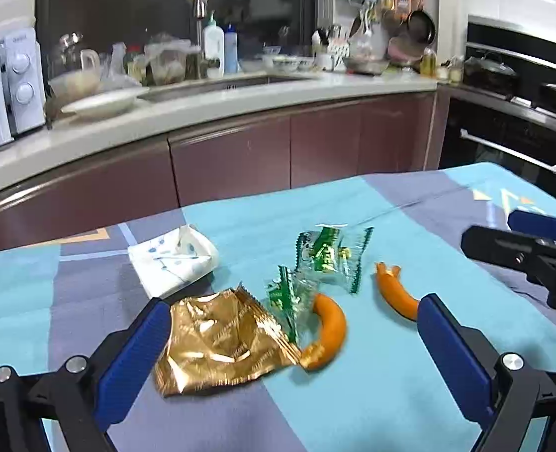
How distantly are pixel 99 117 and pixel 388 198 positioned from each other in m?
0.577

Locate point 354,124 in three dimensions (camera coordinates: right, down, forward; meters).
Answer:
(0.250, -0.335, 0.964)

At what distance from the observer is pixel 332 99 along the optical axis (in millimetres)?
876

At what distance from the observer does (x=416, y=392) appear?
7.13 inches

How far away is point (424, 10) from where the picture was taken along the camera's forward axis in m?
1.614

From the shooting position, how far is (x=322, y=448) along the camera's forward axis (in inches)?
6.03

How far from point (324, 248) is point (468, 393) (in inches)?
7.74

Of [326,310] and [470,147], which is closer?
[326,310]

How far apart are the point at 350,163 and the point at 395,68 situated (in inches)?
50.06

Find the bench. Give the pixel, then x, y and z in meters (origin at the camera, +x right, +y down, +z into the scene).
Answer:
(390, 413), at (0.072, 0.126, 0.169)

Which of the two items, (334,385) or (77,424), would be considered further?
(334,385)

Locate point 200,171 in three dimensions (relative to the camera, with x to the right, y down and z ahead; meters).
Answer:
(-0.163, -0.112, 0.627)

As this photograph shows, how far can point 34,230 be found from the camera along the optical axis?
0.434 metres

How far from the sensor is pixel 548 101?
3.696ft

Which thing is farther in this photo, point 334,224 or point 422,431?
point 334,224

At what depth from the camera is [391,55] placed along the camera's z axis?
1818mm

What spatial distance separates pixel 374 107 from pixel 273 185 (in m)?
0.545

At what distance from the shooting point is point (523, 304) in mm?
229
